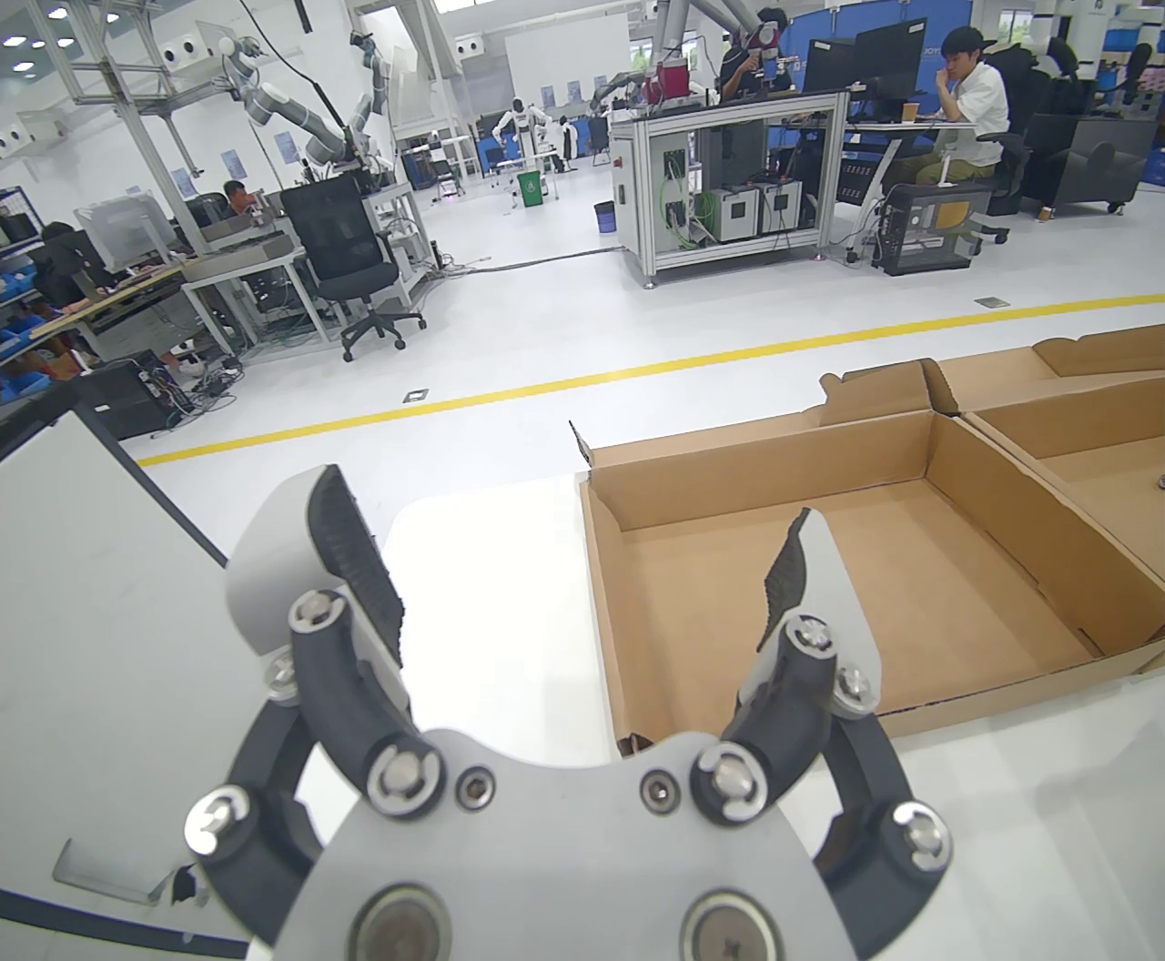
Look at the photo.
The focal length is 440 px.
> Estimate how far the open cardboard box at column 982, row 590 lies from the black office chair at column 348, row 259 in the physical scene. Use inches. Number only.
134.5
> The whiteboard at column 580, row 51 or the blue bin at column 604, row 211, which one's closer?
blue bin
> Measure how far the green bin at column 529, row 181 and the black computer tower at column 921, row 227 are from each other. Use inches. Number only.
184.8
